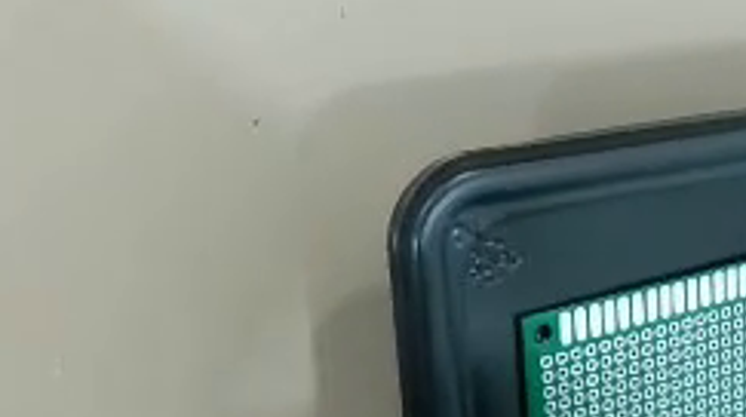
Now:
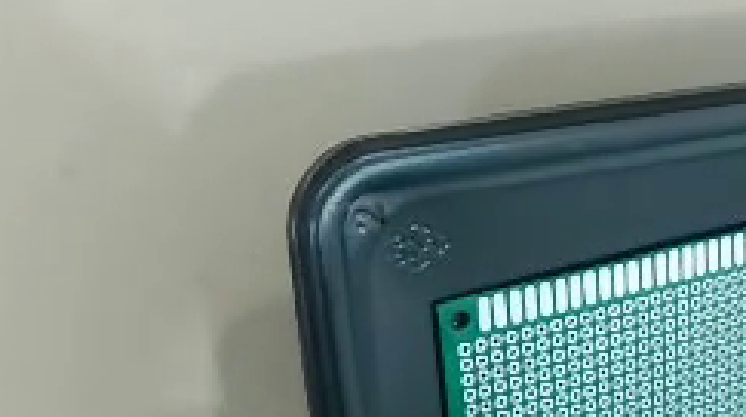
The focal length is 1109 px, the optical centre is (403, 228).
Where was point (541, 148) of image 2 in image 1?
moved
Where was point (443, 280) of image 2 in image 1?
moved
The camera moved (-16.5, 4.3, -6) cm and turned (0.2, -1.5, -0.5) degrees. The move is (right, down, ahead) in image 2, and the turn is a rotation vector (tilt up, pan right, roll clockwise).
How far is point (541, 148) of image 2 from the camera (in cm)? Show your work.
Match in image 1: it moved, so can't triangulate
Estimated depth ≈ 11.9 cm
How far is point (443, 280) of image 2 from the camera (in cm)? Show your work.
Match in image 1: it moved, so can't triangulate
Estimated depth ≈ 14.2 cm
